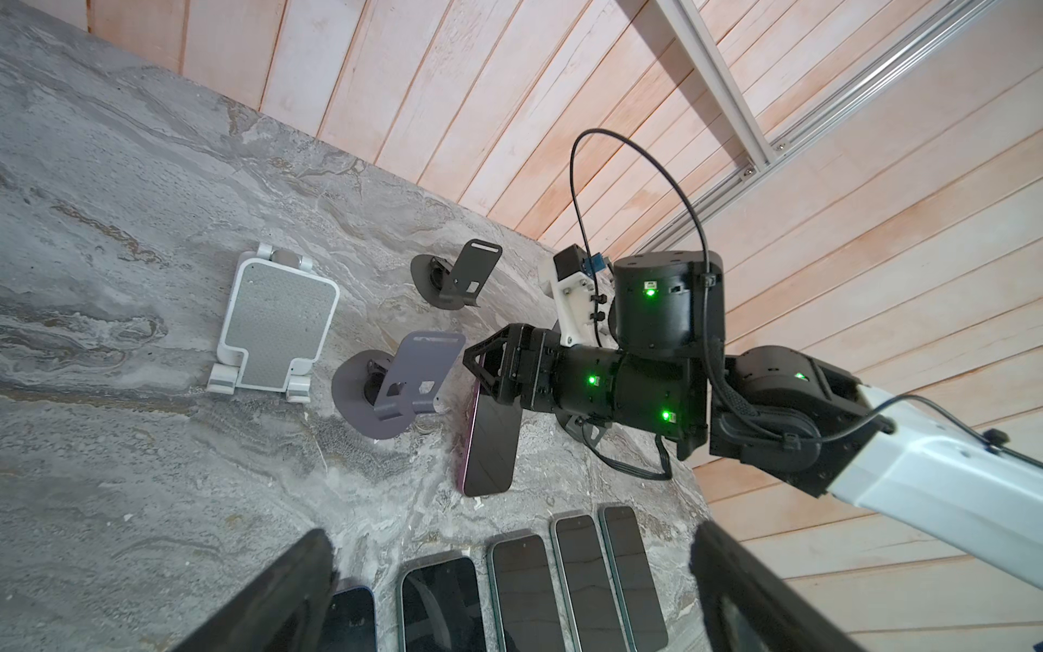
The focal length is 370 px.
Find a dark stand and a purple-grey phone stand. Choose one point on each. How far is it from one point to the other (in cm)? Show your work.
Dark stand: at (477, 265), depth ≈ 44.2 cm
Purple-grey phone stand: at (422, 367), depth ≈ 30.3 cm
Gap in the image plane ≈ 10.9 cm
Depth gap = 44.2 − 30.3 = 13.9 cm
Total distance = √(gap in the image plane² + depth gap²) = √(10.9² + 13.9²) = 17.7 cm
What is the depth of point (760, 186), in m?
0.74
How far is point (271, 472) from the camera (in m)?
0.27
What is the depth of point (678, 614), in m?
0.49
